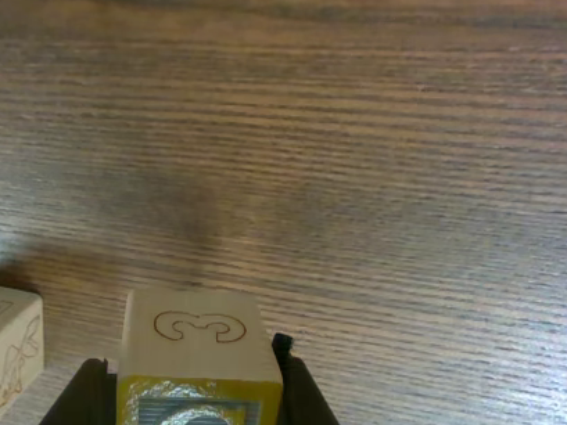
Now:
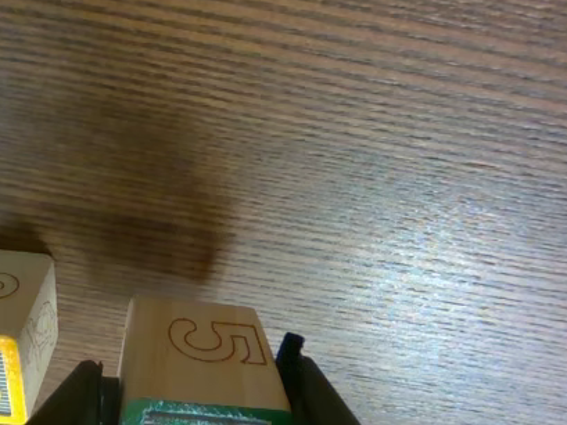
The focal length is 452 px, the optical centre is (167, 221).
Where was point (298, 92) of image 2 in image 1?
[411, 162]
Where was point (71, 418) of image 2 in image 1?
on the gripper
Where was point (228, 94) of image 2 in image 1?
[348, 169]
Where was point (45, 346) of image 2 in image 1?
hidden
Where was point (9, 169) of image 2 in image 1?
[167, 242]
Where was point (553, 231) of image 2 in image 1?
out of view
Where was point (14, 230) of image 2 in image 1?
hidden
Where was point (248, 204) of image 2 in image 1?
[377, 265]
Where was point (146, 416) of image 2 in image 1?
moved
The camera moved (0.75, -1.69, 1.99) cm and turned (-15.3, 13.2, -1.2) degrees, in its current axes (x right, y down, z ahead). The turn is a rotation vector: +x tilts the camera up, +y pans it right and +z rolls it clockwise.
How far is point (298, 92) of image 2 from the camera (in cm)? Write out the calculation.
Match in image 1: (411, 162)
Lens distortion: small
Corrected for the turn = (411, 162) rotated by (15.3, -13.2, 1.2) degrees = (303, 47)
Shift in y = 47 - 92 = -45 px
Pixels from centre = 47 - 221 = -174 px
Depth = (focal length * move down - pixels from centre * move ahead) / shift = (452 * (-1.69) - (-174) * 1.99) / (-45) = (-763.88 - (-346.26)) / (-45) = -417.62 / (-45) = 9.3 cm
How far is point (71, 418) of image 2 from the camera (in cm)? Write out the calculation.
Match in image 1: it moves with the camera, so can't triangulate
Depth ≈ 6.5 cm
